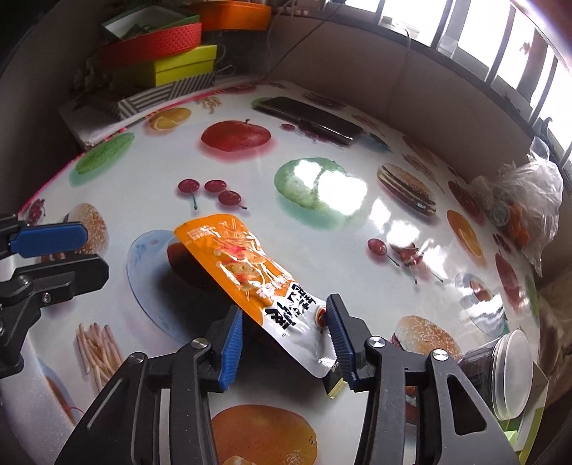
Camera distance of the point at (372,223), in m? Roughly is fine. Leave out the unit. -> 0.19
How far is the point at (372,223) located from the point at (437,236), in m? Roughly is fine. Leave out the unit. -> 0.09
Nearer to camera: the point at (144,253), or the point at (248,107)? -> point at (144,253)
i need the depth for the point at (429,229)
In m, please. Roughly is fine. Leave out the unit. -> 0.21
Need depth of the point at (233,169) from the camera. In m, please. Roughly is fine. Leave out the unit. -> 0.20
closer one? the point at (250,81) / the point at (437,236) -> point at (437,236)
